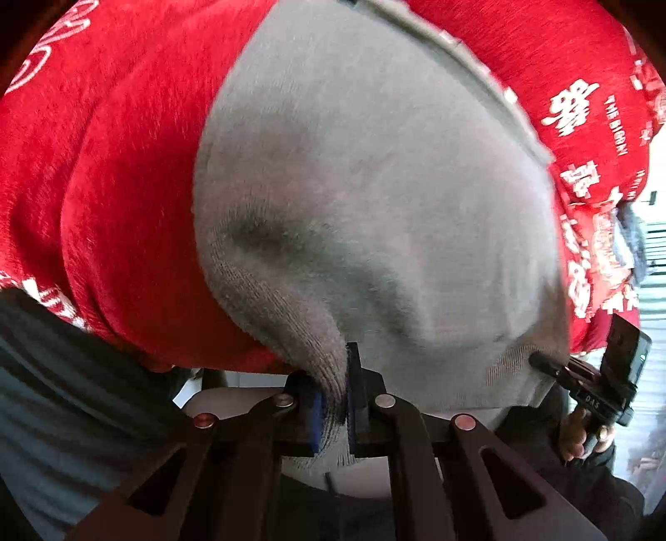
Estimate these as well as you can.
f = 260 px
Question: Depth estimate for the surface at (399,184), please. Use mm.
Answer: 116 millimetres

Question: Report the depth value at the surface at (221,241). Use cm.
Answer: 9 centimetres

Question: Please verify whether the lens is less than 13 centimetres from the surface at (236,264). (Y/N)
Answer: Y

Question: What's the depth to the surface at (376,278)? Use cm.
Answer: 11 centimetres

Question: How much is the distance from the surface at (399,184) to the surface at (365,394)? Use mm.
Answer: 95 millimetres

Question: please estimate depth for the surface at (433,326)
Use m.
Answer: 0.14 metres

